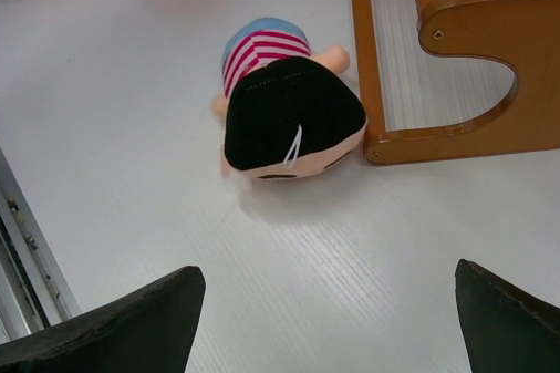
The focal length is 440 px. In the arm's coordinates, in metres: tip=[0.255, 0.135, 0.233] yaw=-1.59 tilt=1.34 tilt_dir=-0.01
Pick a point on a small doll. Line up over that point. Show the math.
Small doll: pixel (292, 116)
Going straight down, the gripper lands at: (358, 363)
Gap right in the picture ~ -0.040 m
Gap up in the picture ~ 0.162 m
Picture right, in the arm's axes = (cos(yaw), sin(yaw)) = (cos(-1.59), sin(-1.59)) = (-0.019, -1.000)
Picture up, in the arm's axes = (-sin(yaw), cos(yaw)) = (1.000, -0.019)
Move = gap right * picture right + gap up * picture up = -0.040 * (-0.019, -1.000) + 0.162 * (1.000, -0.019) = (0.163, 0.037) m
New position = tip + move = (0.255, 0.135) + (0.163, 0.037) = (0.418, 0.172) m
Distance to move = sqrt(0.163**2 + 0.037**2) = 0.167 m
Lined up to begin with (within 0.02 m)? 0.167 >= 0.02, so no
